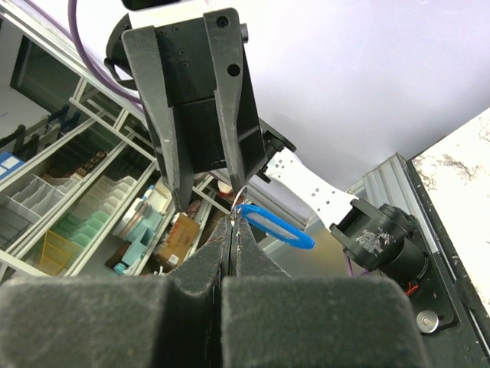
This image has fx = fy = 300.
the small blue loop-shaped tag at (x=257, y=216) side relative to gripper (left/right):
right
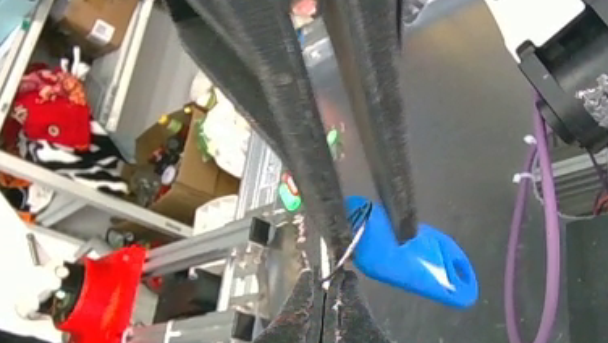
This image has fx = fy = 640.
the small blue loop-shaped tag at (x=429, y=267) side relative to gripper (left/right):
right
